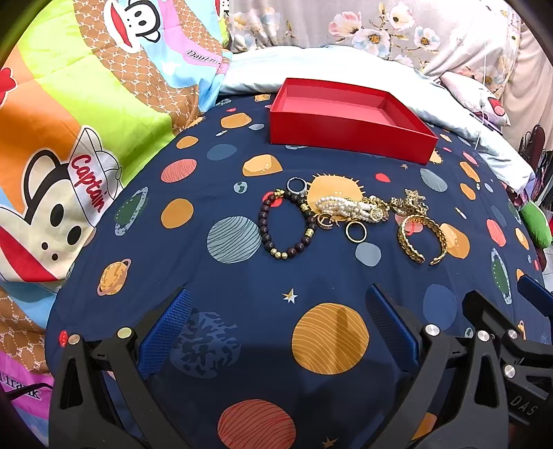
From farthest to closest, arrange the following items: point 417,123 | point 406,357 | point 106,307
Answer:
point 417,123, point 106,307, point 406,357

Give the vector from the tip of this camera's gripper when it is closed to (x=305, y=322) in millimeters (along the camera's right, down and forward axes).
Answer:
(20, 32, 3)

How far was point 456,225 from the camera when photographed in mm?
185

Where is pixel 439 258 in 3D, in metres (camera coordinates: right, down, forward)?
(0.156, 0.032, 0.157)

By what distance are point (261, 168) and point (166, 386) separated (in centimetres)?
23.1

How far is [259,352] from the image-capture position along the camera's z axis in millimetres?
119

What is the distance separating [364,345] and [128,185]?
1.039 feet

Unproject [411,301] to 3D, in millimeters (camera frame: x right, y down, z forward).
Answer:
(108, 62, 138)

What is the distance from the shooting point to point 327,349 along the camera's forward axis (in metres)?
0.120

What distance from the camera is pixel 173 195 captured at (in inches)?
8.38

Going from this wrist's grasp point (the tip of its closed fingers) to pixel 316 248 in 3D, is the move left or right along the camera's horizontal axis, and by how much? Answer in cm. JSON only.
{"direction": "right", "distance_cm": 3.3}

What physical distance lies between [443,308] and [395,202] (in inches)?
4.72

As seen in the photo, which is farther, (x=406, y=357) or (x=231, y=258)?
(x=231, y=258)

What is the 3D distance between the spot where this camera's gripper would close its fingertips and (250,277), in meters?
0.032

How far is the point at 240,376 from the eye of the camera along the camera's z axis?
0.354 feet

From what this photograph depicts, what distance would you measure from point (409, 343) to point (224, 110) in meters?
0.445

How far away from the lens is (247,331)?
5.06 inches

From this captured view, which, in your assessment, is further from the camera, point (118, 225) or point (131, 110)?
point (131, 110)

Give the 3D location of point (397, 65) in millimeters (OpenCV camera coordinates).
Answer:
(668, -881, 784)

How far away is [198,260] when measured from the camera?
16.3 cm

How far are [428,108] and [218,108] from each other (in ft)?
1.703

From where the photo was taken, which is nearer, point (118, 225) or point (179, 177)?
point (118, 225)

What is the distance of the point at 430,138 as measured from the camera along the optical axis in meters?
0.219

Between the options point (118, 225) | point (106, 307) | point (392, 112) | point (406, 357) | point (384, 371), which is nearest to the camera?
point (406, 357)

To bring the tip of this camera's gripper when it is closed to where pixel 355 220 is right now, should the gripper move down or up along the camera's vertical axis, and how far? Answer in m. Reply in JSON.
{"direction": "up", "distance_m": 0.039}

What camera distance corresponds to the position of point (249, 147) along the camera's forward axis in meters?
0.271

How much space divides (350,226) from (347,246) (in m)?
0.022
